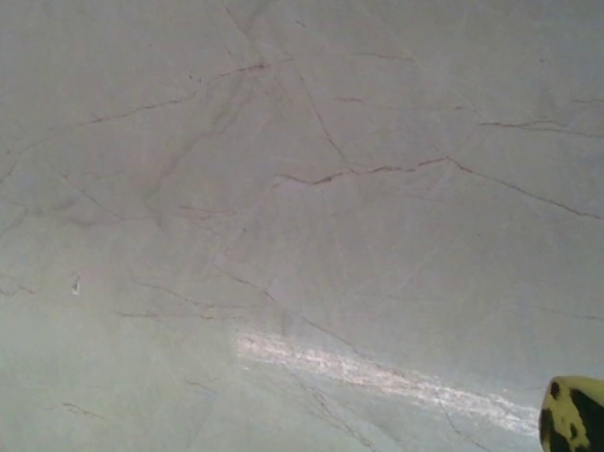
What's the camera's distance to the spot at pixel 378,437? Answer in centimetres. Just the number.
22.3
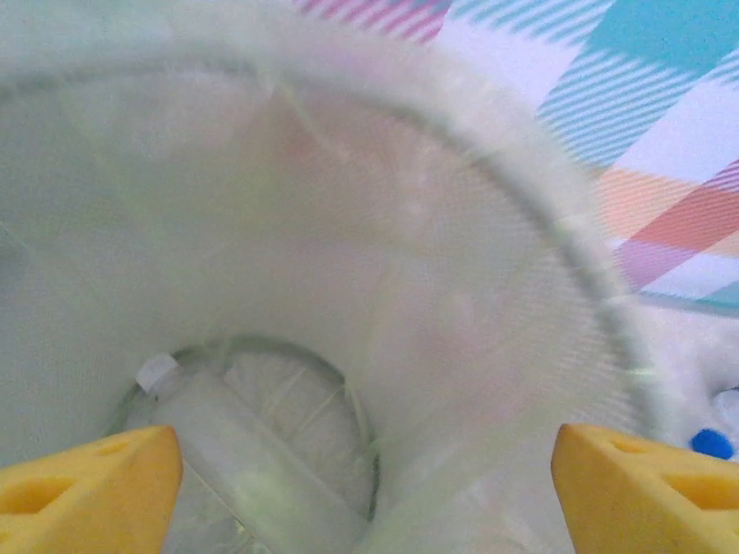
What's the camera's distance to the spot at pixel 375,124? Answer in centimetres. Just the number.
17.7
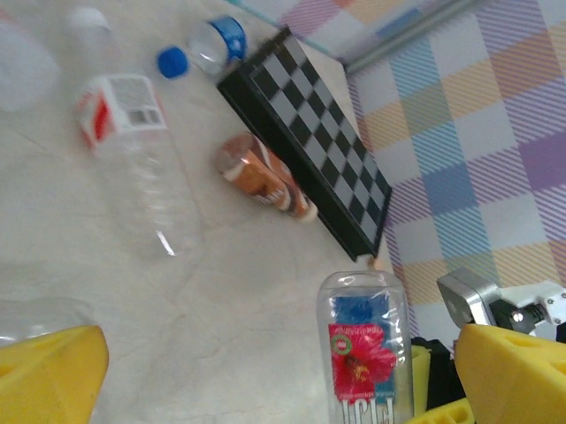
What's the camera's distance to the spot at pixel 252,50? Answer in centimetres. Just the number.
52.2
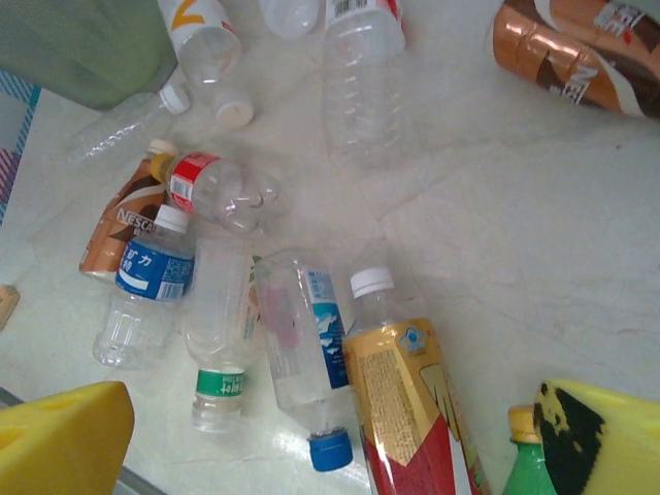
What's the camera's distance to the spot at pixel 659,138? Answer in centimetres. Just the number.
26.2
